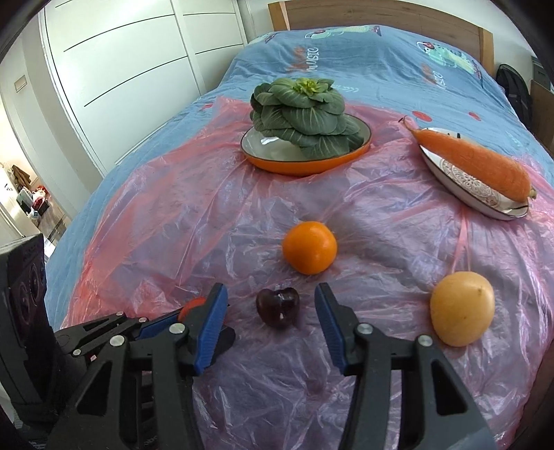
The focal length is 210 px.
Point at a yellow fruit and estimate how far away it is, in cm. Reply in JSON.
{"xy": [310, 244], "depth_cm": 14.0}
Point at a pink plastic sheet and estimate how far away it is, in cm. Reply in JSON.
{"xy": [197, 217], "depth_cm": 19.3}
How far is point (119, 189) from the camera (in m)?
0.25
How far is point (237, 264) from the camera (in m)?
0.16
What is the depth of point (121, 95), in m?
0.58
